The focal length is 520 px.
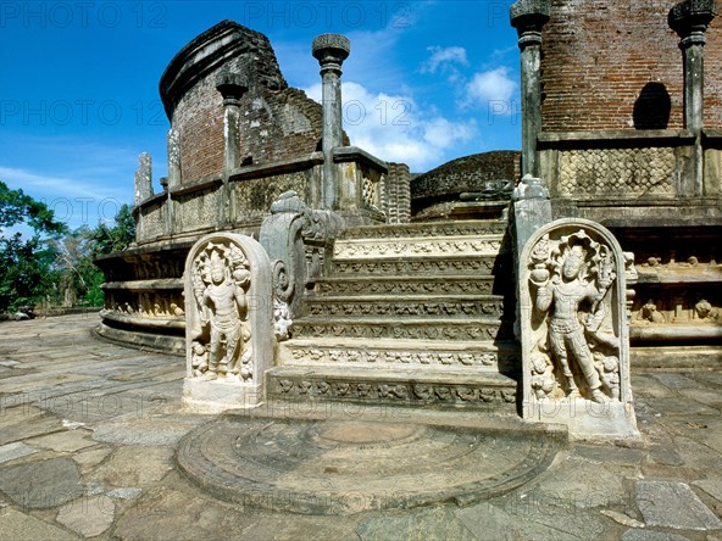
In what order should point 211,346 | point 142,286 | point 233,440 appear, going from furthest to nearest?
1. point 142,286
2. point 211,346
3. point 233,440

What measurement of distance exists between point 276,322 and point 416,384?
4.22 feet

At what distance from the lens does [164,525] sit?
2.22 metres

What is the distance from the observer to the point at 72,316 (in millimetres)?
18455

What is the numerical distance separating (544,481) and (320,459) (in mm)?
1137

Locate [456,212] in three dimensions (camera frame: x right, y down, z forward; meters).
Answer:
(1.76, -1.06, 9.51)

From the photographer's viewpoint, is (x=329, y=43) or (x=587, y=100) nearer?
(x=329, y=43)

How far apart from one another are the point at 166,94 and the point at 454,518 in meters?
20.3

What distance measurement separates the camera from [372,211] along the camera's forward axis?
7.05 metres

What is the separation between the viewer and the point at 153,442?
10.7 ft

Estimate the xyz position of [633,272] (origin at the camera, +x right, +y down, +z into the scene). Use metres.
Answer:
(1.77, 0.01, 3.36)

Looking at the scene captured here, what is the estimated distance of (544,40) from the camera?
33.3ft

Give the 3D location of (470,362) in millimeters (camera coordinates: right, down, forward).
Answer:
(794, 670, 3772)

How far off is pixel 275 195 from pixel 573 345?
499 centimetres

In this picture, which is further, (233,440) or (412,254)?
(412,254)

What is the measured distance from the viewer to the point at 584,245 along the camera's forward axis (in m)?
3.23

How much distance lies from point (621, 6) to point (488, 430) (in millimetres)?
10178

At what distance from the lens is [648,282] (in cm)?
547

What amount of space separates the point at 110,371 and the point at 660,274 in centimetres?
619

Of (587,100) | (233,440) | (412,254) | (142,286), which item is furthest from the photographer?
(587,100)

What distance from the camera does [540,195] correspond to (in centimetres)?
425

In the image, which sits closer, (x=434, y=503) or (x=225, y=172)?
(x=434, y=503)

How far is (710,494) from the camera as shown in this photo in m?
2.32
